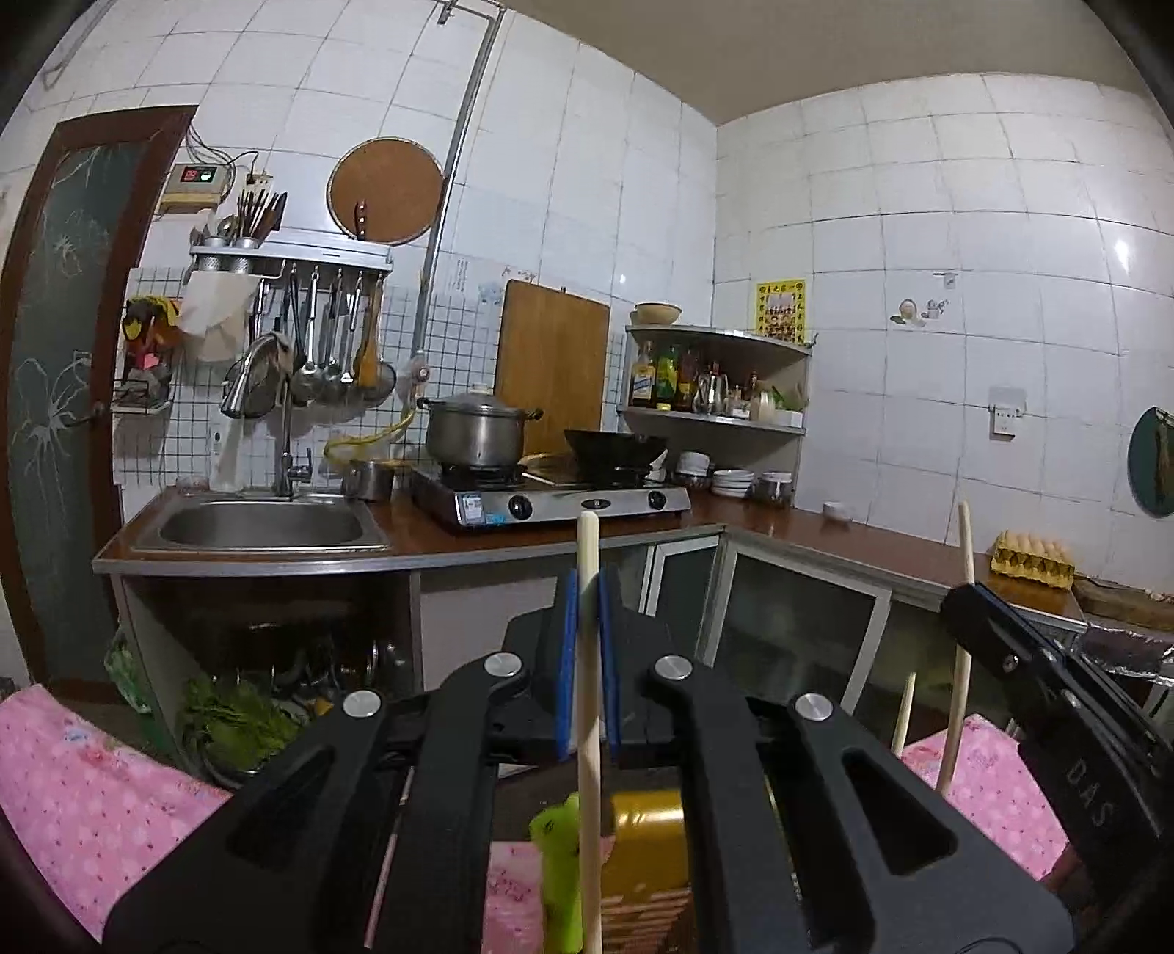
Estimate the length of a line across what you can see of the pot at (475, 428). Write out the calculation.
Real span ≈ 17.7 cm
Edge pixels: (479, 392), (479, 467)
Apparent span = 467 - 392 = 75 px
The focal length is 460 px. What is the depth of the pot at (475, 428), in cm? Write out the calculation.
Distance = focal length × real span / apparent span = 460 × 17.7 / 75 = 108.6 cm
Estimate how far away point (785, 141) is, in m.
1.603
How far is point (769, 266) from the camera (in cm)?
175.7
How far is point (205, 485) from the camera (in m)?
0.873
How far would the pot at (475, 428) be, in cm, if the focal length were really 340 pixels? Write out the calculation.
Distance = focal length × real span / apparent span = 340 × 17.7 / 75 = 80.2 cm
